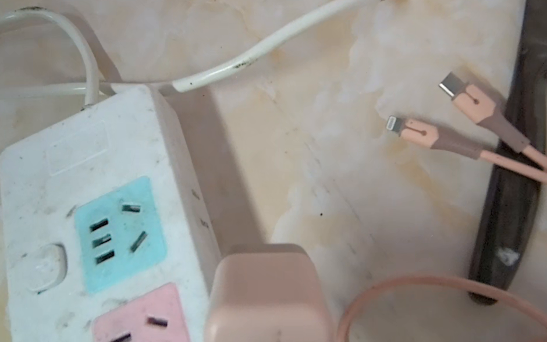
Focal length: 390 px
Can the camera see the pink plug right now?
yep

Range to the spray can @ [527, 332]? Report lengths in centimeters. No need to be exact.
not in view

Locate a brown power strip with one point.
not in frame

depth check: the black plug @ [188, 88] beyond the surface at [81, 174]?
not found

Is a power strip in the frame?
yep

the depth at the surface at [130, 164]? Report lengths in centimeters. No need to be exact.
16 cm

